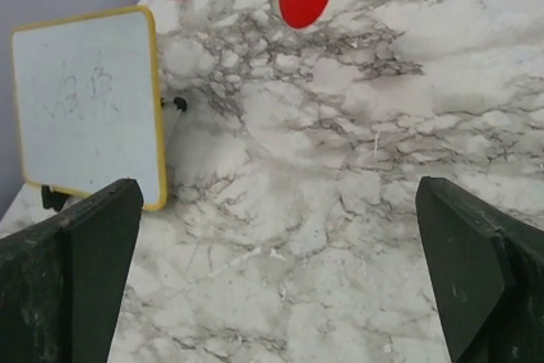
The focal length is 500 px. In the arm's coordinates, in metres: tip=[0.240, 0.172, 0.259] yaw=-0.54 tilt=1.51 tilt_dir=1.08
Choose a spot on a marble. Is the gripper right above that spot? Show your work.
Marble: at (280, 311)
Where the gripper would land: (487, 340)
Error right in the picture ~ -0.161 m
Error up in the picture ~ 0.043 m
Picture right, in the arm's axes = (cos(yaw), sin(yaw)) = (cos(-0.54), sin(-0.54)) = (0.858, -0.514)
Picture up, in the arm's axes = (-sin(yaw), cos(yaw)) = (0.514, 0.858)
Move = error right * picture right + error up * picture up = -0.161 * (0.858, -0.514) + 0.043 * (0.514, 0.858) = (-0.116, 0.120) m
Target = tip + move = (0.240, 0.172) + (-0.116, 0.120) = (0.124, 0.292) m
Length of the move = sqrt((-0.116)**2 + 0.120**2) = 0.167 m
Lined up (within 0.02 m)? 0.167 >= 0.02, so no
